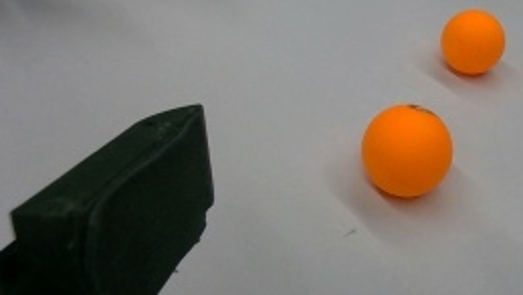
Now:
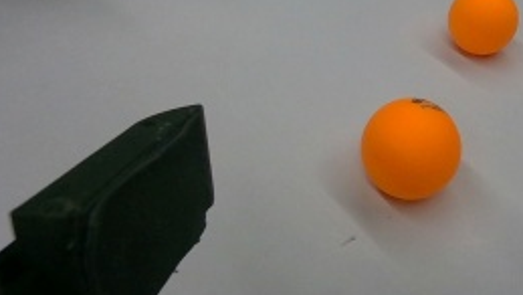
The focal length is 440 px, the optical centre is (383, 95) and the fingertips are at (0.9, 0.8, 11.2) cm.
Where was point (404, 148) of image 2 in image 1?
[401, 148]
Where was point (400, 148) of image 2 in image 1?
[398, 149]
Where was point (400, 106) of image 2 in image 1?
[398, 110]
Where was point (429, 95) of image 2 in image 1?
[423, 103]
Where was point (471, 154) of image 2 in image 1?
[462, 160]
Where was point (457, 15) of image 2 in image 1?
[449, 36]
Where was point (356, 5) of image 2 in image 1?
[355, 28]
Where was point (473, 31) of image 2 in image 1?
[464, 51]
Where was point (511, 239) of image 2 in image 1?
[502, 234]
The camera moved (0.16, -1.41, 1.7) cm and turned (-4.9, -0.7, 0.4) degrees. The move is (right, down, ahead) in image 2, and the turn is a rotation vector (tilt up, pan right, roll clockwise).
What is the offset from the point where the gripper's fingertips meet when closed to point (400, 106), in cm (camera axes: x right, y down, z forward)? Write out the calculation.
Same point in image 1: (398, 110)
Lens distortion: small
Corrected for the turn = (398, 110) rotated by (4.9, 0.7, -0.4) degrees = (403, 72)
Parallax in y = 72 - 106 = -34 px
Pixels from centre = 72 - 95 = -23 px
Depth = (focal length · move down - pixels from centre · move ahead) / parallax = (440 · (-1.41) - (-23) · 1.7) / (-34) = (-620.4 - (-39.1)) / (-34) = -581.3 / (-34) = 17.1 cm
Right of the camera = (x - centre x) · depth / focal length = (400 - 383) · 17.1 / 440 = 0.7 cm
Down from the camera = (y - centre y) · depth / focal length = (106 - 95) · 17.1 / 440 = 0.4 cm
From the fingertips = (right, down, depth) - fingertips = (0.7, 0.4, 17.1) - (0.9, 0.8, 11.2) = (-0.2, -0.4, 5.9) cm
Between the fingers? no
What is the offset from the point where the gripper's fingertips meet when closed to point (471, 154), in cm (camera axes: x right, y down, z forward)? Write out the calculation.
Same point in image 1: (462, 160)
Lens distortion: small
Corrected for the turn = (462, 160) rotated by (4.9, 0.7, -0.4) degrees = (467, 121)
Parallax in y = 121 - 154 = -33 px
Pixels from centre = 121 - 95 = 26 px
Depth = (focal length · move down - pixels from centre · move ahead) / parallax = (440 · (-1.41) - 26 · 1.7) / (-33) = (-620.4 - 44.2) / (-33) = -664.6 / (-33) = 20.1 cm
Right of the camera = (x - centre x) · depth / focal length = (471 - 383) · 20.1 / 440 = 4.0 cm
Down from the camera = (y - centre y) · depth / focal length = (154 - 95) · 20.1 / 440 = 2.7 cm
From the fingertips = (right, down, depth) - fingertips = (4.0, 2.7, 20.1) - (0.9, 0.8, 11.2) = (3.1, 1.9, 8.9) cm
Between the fingers? no
